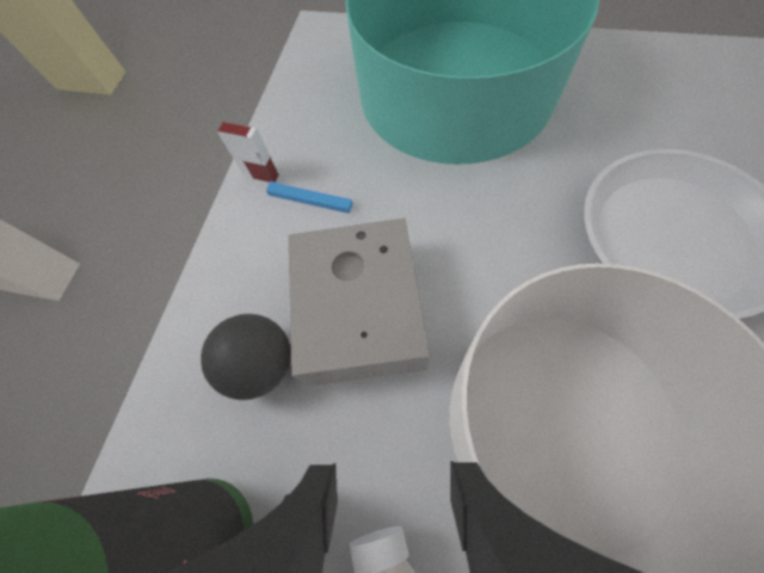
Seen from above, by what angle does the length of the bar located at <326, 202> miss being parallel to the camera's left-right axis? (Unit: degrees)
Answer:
approximately 17°
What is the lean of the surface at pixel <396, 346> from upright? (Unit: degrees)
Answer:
approximately 90°
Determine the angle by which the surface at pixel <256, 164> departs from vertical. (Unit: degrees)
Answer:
approximately 0°
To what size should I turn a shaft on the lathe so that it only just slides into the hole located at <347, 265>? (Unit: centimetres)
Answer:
approximately 2 cm
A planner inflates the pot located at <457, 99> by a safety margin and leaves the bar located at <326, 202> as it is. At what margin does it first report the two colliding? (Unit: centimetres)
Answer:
approximately 7 cm
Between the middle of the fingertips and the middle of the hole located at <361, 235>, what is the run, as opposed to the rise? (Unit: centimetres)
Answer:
approximately 15 cm
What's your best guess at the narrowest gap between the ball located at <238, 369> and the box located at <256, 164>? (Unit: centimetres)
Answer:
approximately 14 cm
